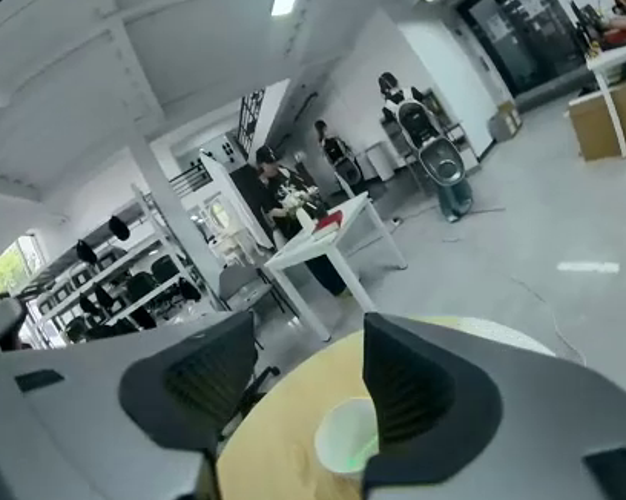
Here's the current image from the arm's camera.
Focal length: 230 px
Estimate the distance from the camera to point (250, 71).
Answer:
253 centimeters.
Camera distance of point (189, 158)?
Answer:
736 centimeters.
Give the depth of point (283, 315) relative to the camera.
Answer:
256 centimeters.
Say whether point (358, 109) sits closer to the lens than point (246, 281) does.
Answer:
No.
How far would I have to move to get from point (189, 158) to point (246, 281) in a straight line?
Answer:
716 centimeters.
Tell me the distance between the camera and point (115, 114).
Answer:
178 centimeters.
Find the distance between point (474, 14) and the camera.
Answer:
264 centimeters.
